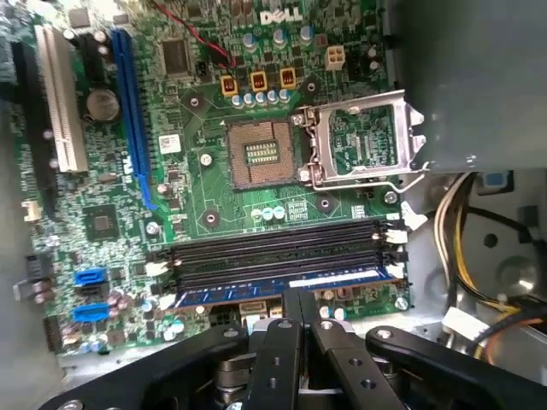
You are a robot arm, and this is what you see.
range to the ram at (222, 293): 20.9 centimetres.
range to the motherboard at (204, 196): 22.0 centimetres.
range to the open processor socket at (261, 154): 21.7 centimetres.
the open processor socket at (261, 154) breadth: 4.0 centimetres.
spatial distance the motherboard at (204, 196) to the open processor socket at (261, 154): 4.6 centimetres.
